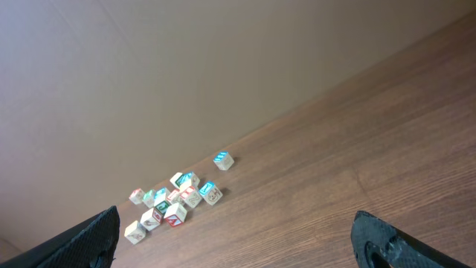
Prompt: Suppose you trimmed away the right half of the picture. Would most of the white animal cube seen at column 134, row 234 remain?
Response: yes

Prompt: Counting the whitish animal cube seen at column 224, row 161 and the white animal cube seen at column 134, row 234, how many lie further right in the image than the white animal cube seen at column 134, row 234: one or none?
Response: one

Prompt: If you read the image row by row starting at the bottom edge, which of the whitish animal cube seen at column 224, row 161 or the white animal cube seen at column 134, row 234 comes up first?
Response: the white animal cube

